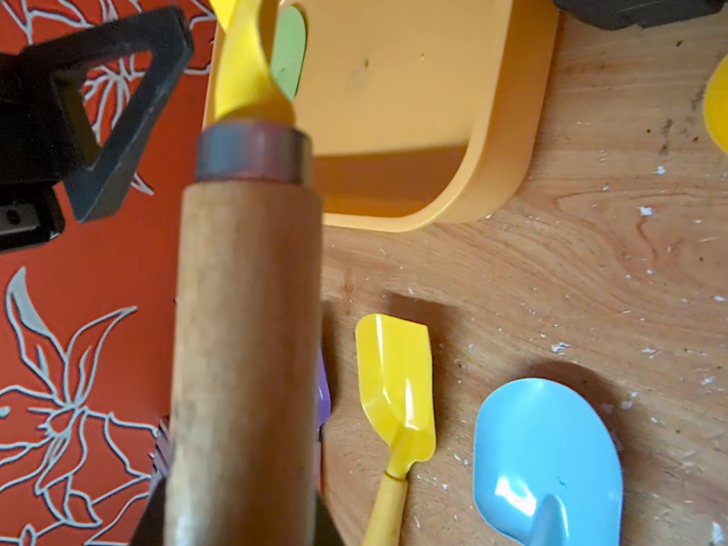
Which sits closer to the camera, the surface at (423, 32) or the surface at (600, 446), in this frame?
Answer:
surface at (600, 446)
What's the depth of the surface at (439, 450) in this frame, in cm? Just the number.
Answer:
34.1
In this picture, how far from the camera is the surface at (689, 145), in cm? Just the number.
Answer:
25.8
